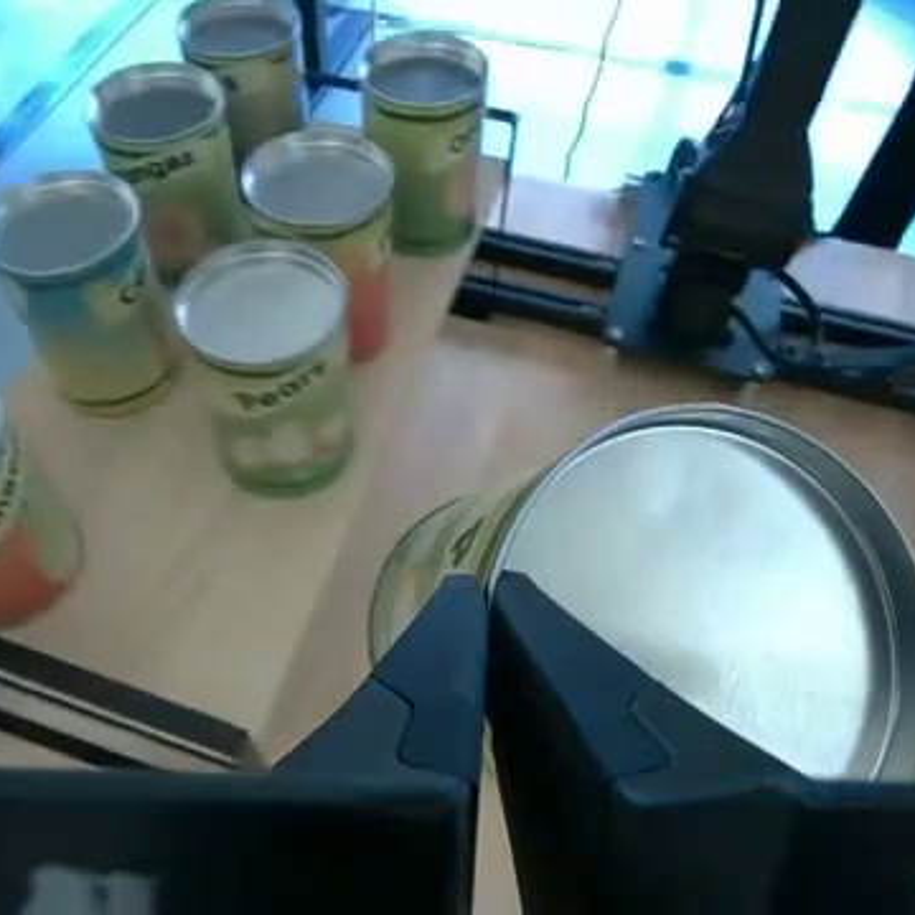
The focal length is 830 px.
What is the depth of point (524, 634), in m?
0.085
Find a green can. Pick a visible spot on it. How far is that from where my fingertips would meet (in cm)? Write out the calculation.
Where the fingertips would meet: pixel (477, 610), depth ≈ 11.0 cm
Green can: pixel (260, 303), depth ≈ 33.2 cm
Ahead = object depth - fingertip depth = 33.2 - 11.0 = 22.2 cm
Right of the fingertips ≈ -6.7 cm
Down from the fingertips ≈ -8.5 cm
Total distance = √(ahead² + right² + down²) = √(22.2² + (-6.7)² + (-8.5)²) = 24.7 cm
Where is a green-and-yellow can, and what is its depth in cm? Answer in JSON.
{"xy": [158, 128], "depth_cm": 40.6}
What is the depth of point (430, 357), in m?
0.635
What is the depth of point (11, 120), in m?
2.208
